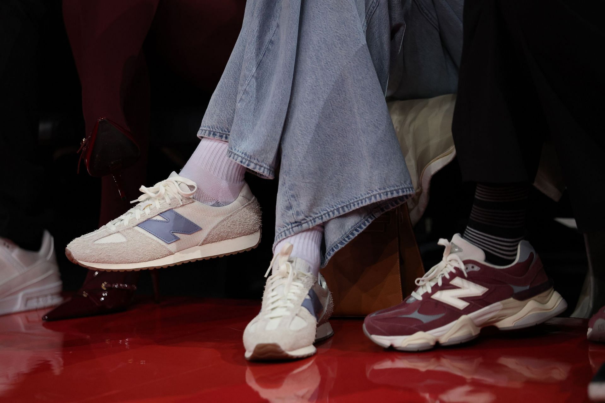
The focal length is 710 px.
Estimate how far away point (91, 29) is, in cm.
122.0
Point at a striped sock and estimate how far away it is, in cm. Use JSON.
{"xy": [498, 220], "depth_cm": 97.4}
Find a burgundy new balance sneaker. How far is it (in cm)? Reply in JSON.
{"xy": [467, 299], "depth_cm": 95.1}
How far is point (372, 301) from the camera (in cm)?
112.3
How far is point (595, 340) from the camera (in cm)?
95.7
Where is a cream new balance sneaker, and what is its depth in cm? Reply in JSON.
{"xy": [170, 230], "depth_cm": 105.3}
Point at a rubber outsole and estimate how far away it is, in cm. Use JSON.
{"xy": [472, 328], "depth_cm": 94.8}
